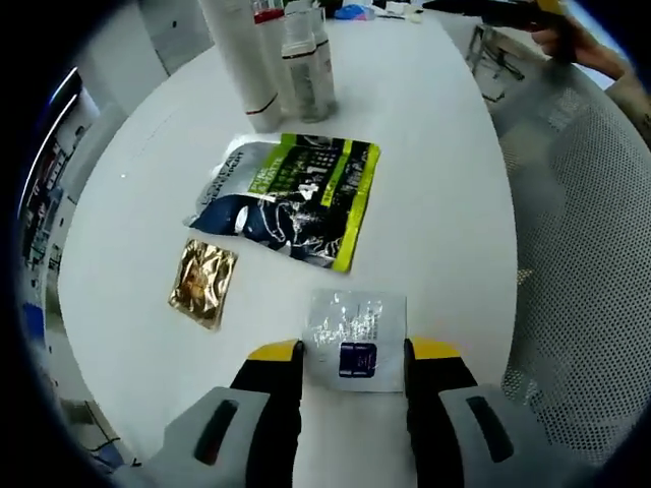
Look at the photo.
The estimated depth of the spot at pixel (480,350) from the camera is 12 centimetres.
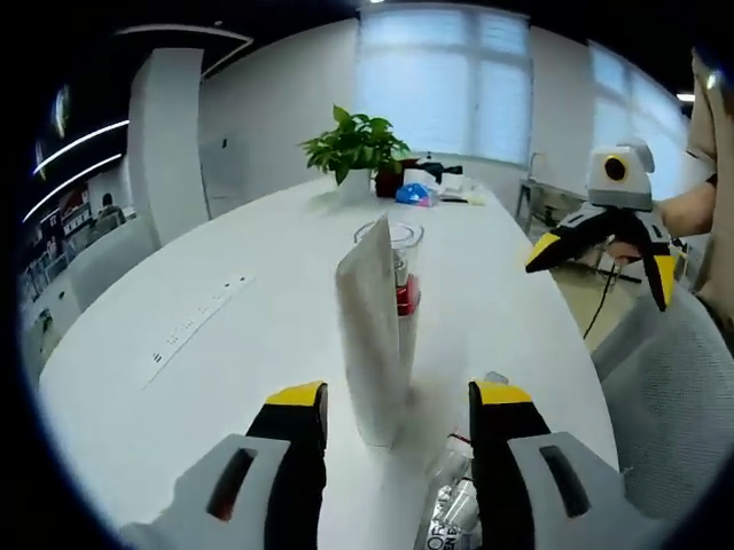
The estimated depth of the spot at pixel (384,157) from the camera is 83 centimetres.
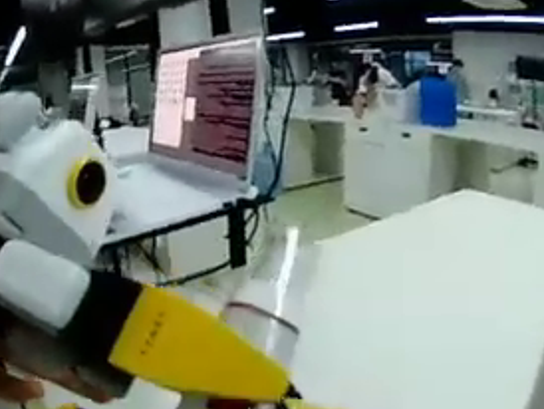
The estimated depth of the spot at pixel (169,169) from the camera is 76 centimetres.
